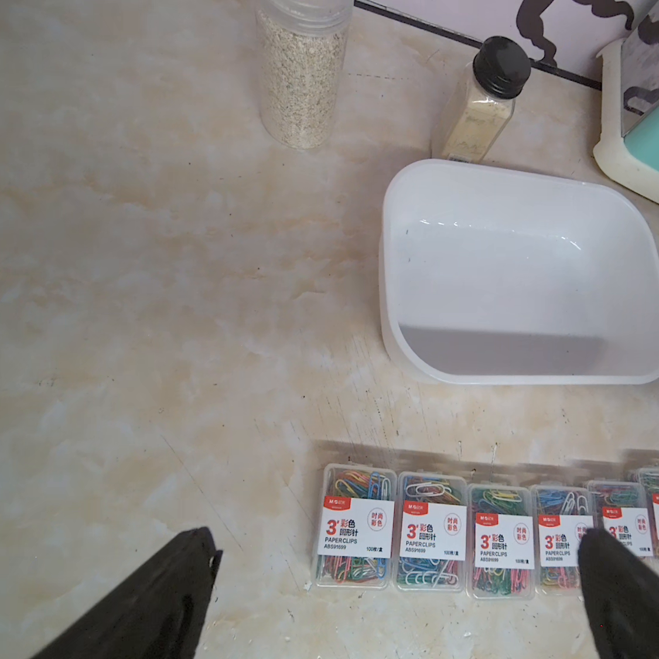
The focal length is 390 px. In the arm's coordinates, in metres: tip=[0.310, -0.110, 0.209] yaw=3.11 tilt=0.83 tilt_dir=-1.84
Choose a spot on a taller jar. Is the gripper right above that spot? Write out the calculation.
Taller jar: at (303, 21)
Spot straight below the gripper: (317, 507)
Gap right in the image ≈ -0.032 m
Gap up in the image ≈ 0.268 m
Image right, in the arm's axes = (cos(yaw), sin(yaw)) = (cos(3.11), sin(3.11)) = (-1.000, 0.032)
Image up, in the arm's axes = (-sin(yaw), cos(yaw)) = (-0.032, -1.000)
Move = gap right × image right + gap up × image up = -0.032 × (-1.000, 0.032) + 0.268 × (-0.032, -1.000) = (0.023, -0.269) m
New position = tip + move = (0.310, -0.110) + (0.023, -0.269) = (0.333, -0.379) m
Distance to move = √(0.023² + (-0.269)²) = 0.270 m
Lined up (within 0.02 m)? 0.270 ≥ 0.02, so no
